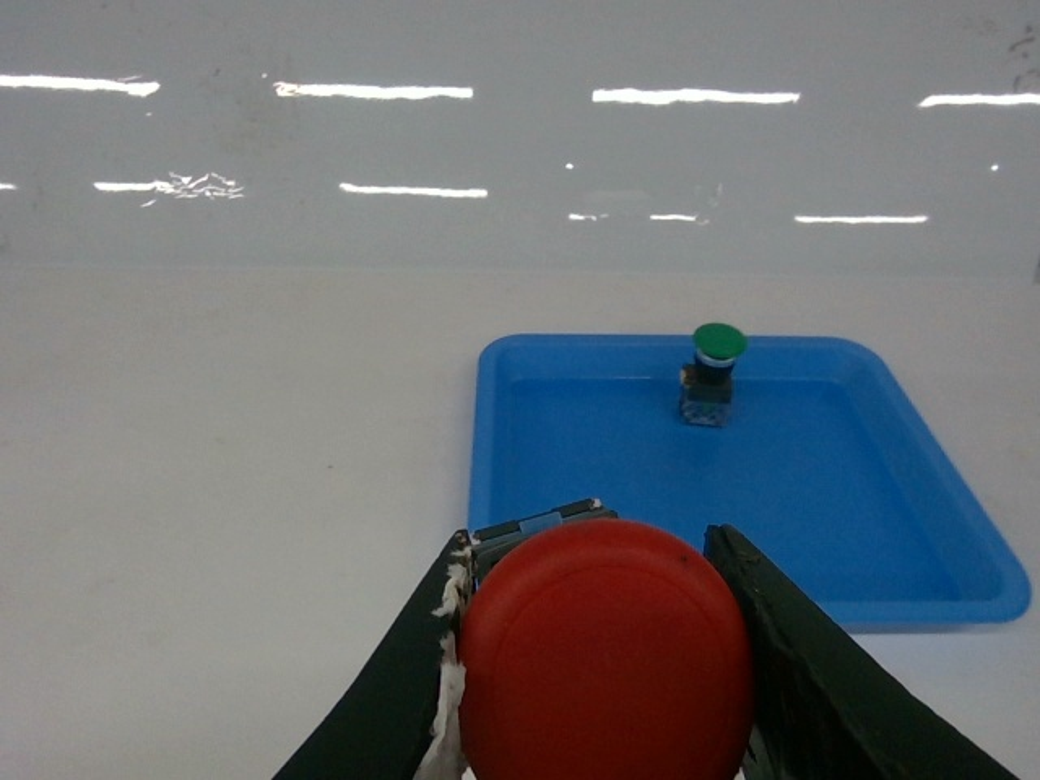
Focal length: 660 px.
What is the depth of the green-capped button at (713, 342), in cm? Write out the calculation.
Actual size ≈ 3.7 cm
Edges: (694, 342), (746, 342)
Size in the image = 746 − 694 = 52 px
Distance from the camera = focal length × actual size ÷ size in the image = 660 × 3.7 ÷ 52 = 47.0 cm
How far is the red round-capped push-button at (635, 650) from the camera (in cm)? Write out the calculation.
Actual size ≈ 3.4 cm
Edges: (460, 650), (748, 650)
Size in the image = 748 − 460 = 288 px
Distance from the camera = focal length × actual size ÷ size in the image = 660 × 3.4 ÷ 288 = 7.8 cm
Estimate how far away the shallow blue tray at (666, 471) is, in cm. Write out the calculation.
Actual size ≈ 32.6 cm
Edges: (473, 460), (968, 489)
Size in the image = √((968 − 473)² + (489 − 460)²) = 496 px
Distance from the camera = focal length × actual size ÷ size in the image = 660 × 32.6 ÷ 496 = 43.4 cm
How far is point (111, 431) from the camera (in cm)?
49.7
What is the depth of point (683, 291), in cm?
66.1
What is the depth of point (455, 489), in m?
0.457
